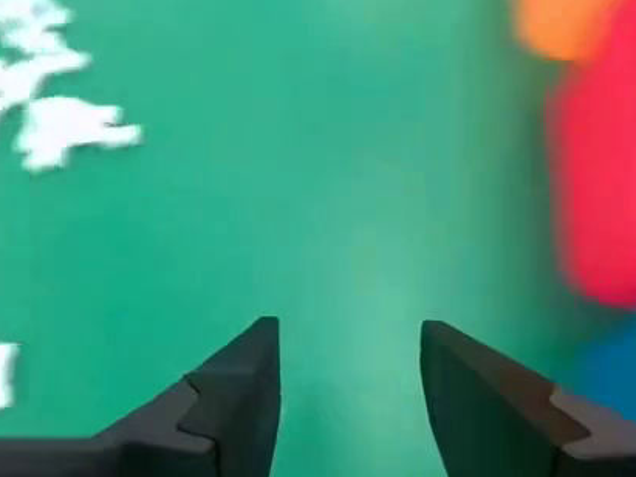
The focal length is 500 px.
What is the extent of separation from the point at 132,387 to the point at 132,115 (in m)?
0.126

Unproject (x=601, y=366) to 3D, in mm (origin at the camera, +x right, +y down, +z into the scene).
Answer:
(111, 50, 196)

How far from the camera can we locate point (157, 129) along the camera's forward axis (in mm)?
236

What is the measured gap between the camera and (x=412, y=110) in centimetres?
24.9

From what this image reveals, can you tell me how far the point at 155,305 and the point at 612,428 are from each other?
0.180 metres

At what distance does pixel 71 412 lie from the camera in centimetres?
19.0

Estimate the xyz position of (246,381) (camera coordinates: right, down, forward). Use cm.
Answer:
(-1.0, 2.1, 7.3)

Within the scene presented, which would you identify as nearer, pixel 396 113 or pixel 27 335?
pixel 27 335

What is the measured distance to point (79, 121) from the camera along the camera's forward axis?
23.2 centimetres

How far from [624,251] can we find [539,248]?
0.040 m

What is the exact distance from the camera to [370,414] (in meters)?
0.197

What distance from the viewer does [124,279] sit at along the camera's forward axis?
210 millimetres

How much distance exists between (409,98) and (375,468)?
170 millimetres

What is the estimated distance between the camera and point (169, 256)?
8.46 inches

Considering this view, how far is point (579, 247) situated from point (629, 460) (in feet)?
0.642

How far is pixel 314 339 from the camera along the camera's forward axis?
207mm

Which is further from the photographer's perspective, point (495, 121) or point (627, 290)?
point (495, 121)

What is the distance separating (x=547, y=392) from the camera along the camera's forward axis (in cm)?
7.0

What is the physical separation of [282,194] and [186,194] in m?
0.043

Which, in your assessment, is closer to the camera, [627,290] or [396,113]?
[627,290]

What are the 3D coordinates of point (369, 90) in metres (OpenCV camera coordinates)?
(0.025, -0.073, 0.251)
